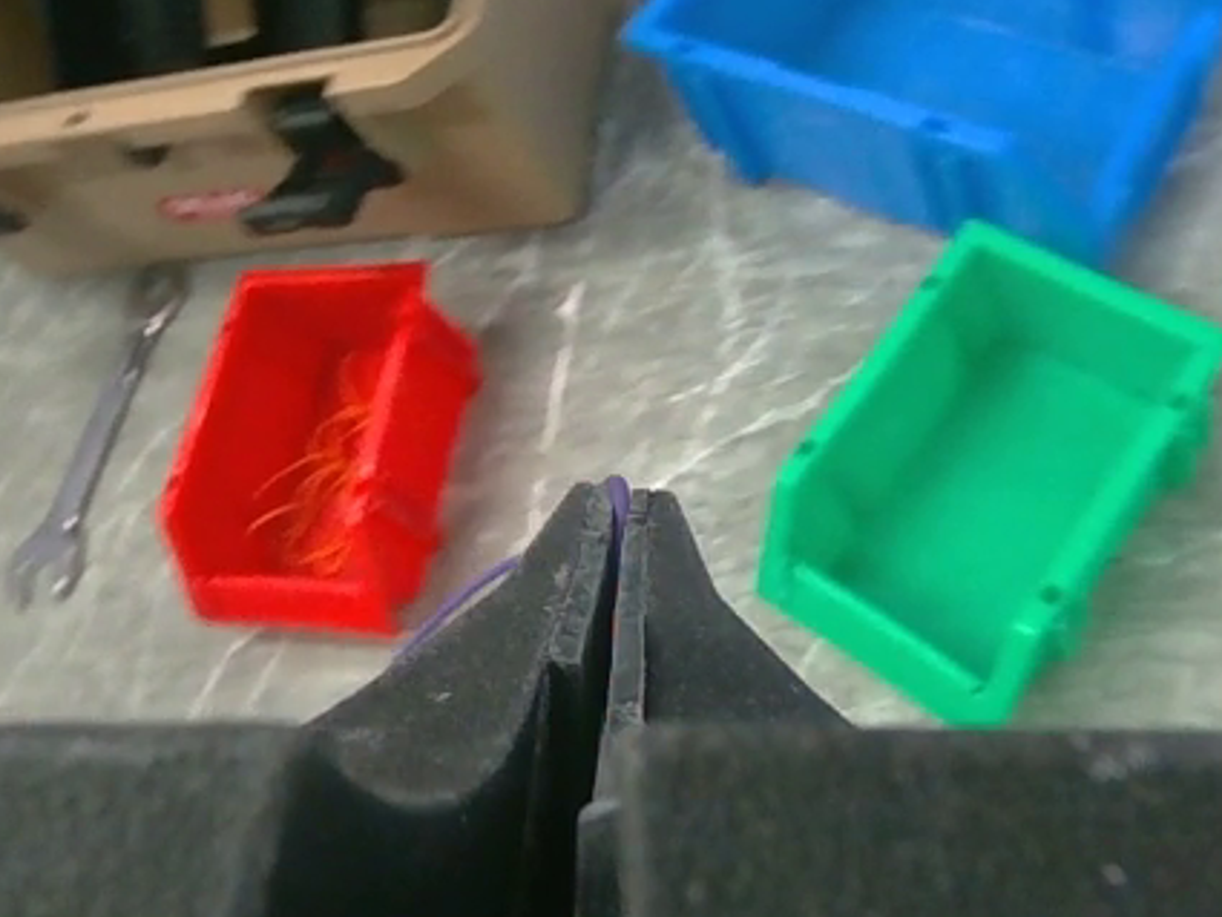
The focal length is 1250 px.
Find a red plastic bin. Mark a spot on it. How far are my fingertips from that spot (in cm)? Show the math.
Where the fingertips would meet: pixel (618, 514), depth: about 14.9 cm
Red plastic bin: pixel (300, 498), depth: about 67.9 cm
Ahead = object depth - fingertip depth = 67.9 - 14.9 = 53.0 cm
Right of the fingertips: about -19.4 cm
Down from the fingertips: about 5.9 cm
Straight-line distance = sqrt(ahead^2 + right^2 + down^2) = sqrt(53.0^2 + (-19.4)^2 + 5.9^2) = 56.7 cm
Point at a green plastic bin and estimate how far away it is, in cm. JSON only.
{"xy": [1013, 426], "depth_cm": 56.4}
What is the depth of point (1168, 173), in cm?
59.9
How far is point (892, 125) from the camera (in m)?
0.532
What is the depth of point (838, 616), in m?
0.512
